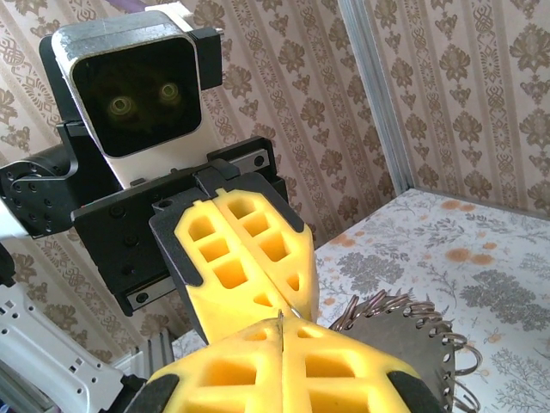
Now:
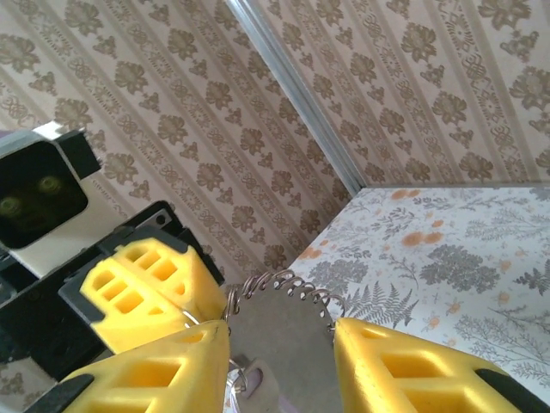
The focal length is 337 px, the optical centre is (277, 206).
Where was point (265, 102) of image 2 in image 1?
[337, 76]
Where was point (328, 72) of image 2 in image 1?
[413, 59]
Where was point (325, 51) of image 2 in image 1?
[417, 35]
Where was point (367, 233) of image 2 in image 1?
[408, 236]
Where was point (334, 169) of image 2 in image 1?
[386, 162]
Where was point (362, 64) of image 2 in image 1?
[455, 58]
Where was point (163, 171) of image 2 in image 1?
[219, 122]
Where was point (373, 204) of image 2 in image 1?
[420, 207]
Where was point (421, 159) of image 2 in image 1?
[486, 175]
